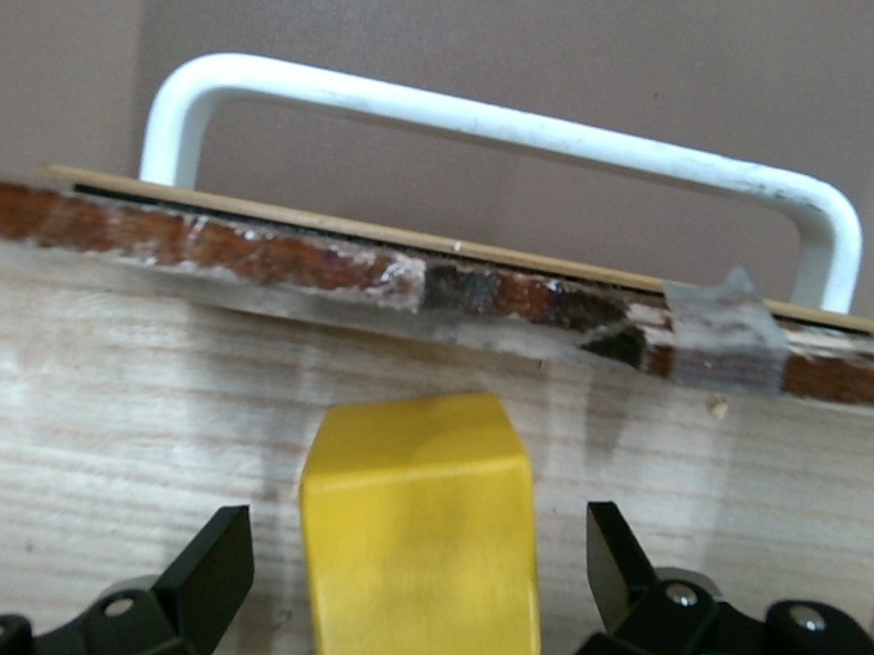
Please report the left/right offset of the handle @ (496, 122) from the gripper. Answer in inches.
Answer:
Right: 0.7 inches.
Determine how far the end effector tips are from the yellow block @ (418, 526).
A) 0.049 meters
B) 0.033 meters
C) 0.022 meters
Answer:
A)
